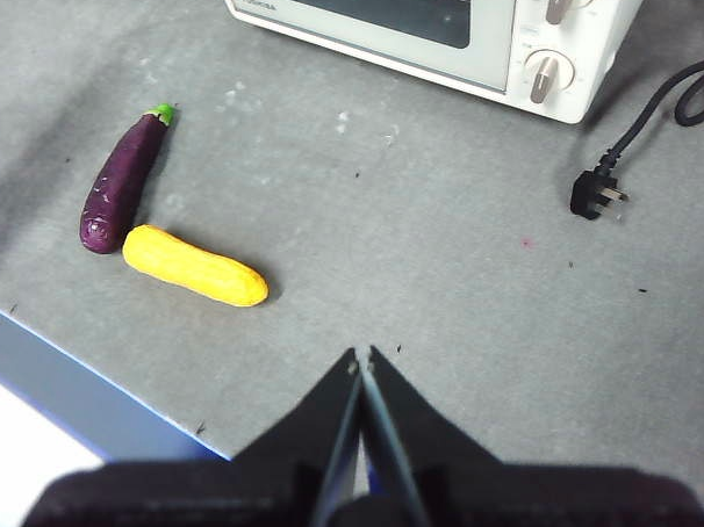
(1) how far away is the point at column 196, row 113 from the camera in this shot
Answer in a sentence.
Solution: The point at column 196, row 113 lies at roughly 537 mm from the camera.
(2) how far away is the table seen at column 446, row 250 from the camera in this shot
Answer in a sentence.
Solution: The table seen at column 446, row 250 lies at roughly 431 mm from the camera.
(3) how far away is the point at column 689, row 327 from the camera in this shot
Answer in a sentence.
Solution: The point at column 689, row 327 lies at roughly 374 mm from the camera.
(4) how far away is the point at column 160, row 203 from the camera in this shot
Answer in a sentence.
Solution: The point at column 160, row 203 lies at roughly 499 mm from the camera.
